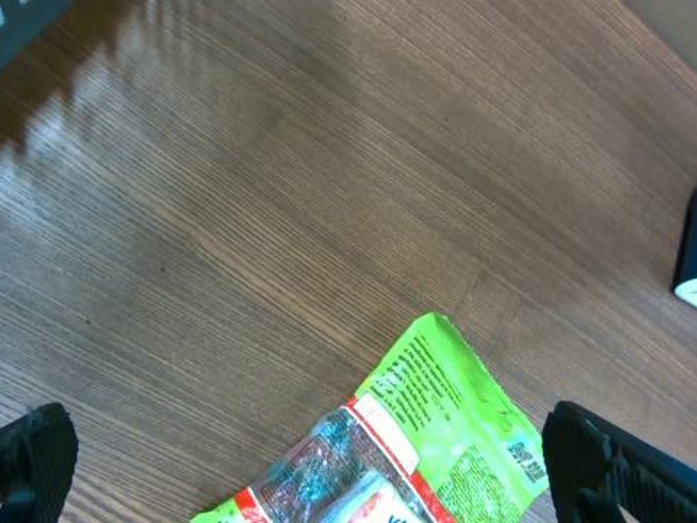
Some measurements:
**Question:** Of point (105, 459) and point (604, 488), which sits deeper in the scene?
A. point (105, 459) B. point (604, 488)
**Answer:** A.

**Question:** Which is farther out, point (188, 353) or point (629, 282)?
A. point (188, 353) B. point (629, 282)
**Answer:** B.

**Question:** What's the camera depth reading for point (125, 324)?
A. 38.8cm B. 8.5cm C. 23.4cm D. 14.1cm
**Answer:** C.

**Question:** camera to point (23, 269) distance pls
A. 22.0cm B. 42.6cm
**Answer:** A.

